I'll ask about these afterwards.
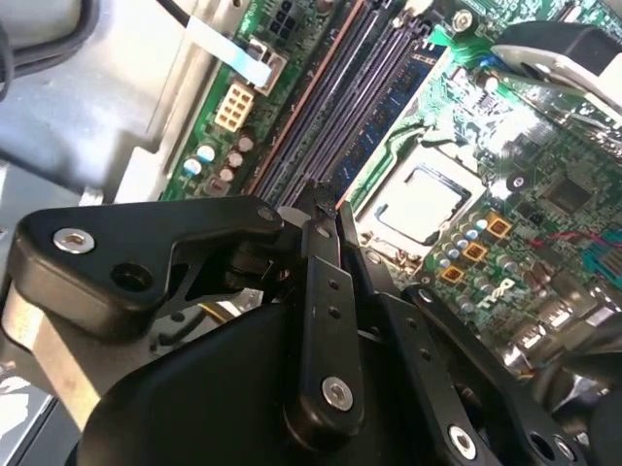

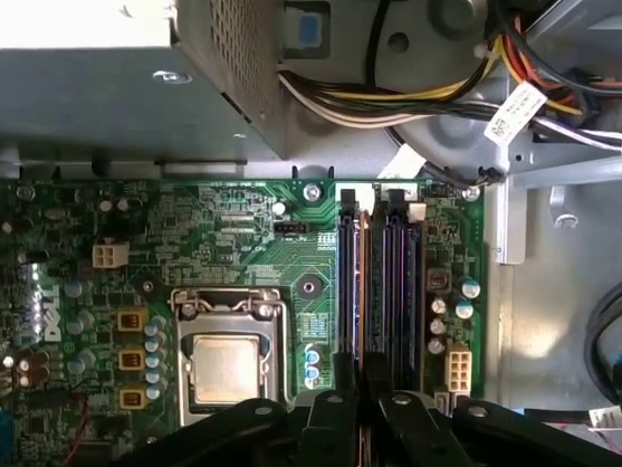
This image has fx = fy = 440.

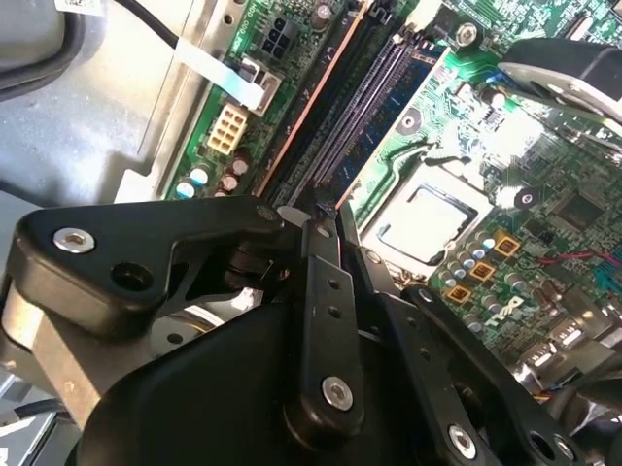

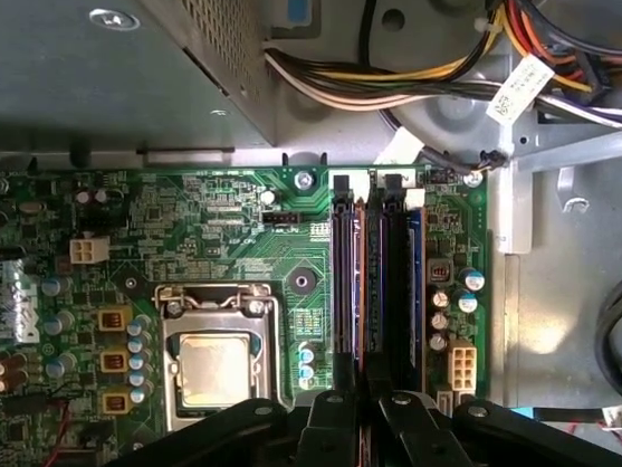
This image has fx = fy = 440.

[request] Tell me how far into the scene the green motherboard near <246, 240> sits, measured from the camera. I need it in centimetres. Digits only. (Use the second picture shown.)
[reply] 20
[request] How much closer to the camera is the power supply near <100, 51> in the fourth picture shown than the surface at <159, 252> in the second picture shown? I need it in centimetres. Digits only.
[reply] 13
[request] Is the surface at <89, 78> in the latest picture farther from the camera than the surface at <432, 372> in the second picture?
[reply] No
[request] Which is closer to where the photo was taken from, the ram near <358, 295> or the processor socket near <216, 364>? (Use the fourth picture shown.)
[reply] ram
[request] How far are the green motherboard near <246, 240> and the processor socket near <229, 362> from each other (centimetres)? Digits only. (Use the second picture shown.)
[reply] 6
